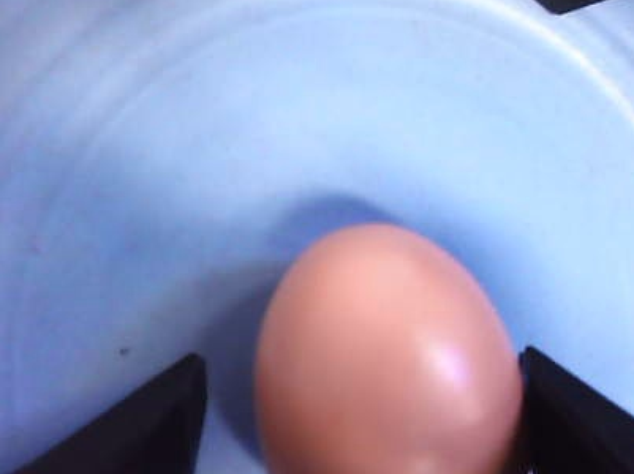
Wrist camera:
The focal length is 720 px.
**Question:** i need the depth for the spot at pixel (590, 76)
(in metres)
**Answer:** 0.152 metres.

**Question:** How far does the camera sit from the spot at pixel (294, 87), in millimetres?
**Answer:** 139 millimetres.

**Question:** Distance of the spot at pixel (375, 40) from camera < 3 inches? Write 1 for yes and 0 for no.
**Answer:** 0

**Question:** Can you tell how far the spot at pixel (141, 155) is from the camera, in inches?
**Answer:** 5.2 inches.

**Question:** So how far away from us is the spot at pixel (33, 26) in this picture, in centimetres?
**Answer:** 11.7 centimetres.

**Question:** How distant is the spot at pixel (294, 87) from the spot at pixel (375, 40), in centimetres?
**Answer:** 2.0 centimetres.

